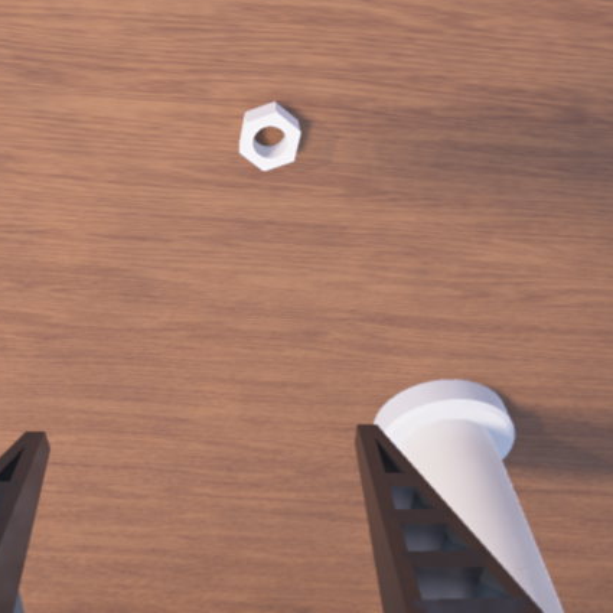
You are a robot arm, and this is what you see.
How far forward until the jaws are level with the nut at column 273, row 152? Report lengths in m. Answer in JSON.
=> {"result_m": 0.181}
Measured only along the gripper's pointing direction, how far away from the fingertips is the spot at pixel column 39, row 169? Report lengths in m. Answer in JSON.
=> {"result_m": 0.189}
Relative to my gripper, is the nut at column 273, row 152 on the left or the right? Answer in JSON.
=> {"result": "right"}
